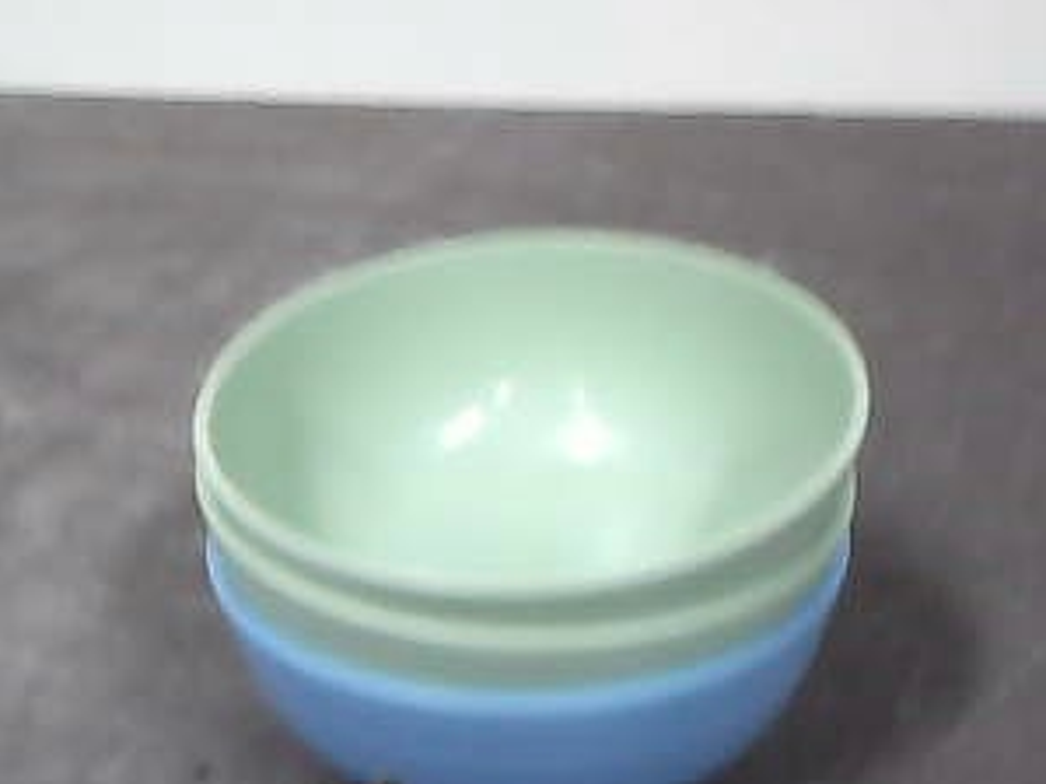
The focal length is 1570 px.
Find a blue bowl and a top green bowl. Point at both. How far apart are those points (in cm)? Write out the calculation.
Blue bowl: at (516, 757), depth: about 29.2 cm
Top green bowl: at (498, 421), depth: about 37.8 cm
Difference in the image plane: about 6.8 cm
Depth difference = 37.8 - 29.2 = 8.6 cm
Straight-line distance = sqrt(difference in the image plane^2 + depth difference^2) = sqrt(6.8^2 + 8.6^2) = 11.0 cm
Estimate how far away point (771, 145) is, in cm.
69.5
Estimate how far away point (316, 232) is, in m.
0.651
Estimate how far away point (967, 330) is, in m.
0.521
